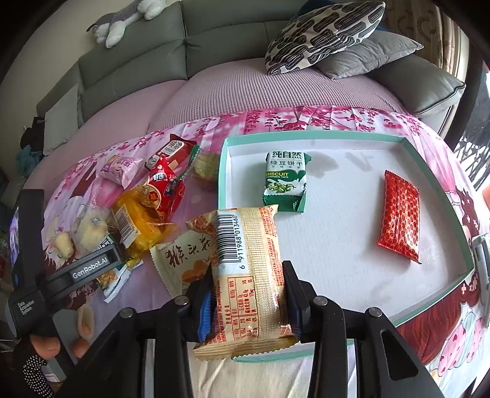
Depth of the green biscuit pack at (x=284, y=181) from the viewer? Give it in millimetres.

It's about 176 millimetres away.

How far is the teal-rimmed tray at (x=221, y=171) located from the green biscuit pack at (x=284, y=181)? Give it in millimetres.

My estimate is 66 millimetres.

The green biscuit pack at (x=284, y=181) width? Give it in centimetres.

4 centimetres

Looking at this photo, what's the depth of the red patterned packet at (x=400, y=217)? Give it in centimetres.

16 centimetres.

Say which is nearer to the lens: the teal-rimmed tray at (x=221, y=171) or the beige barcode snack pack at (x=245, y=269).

The beige barcode snack pack, by the look of it.

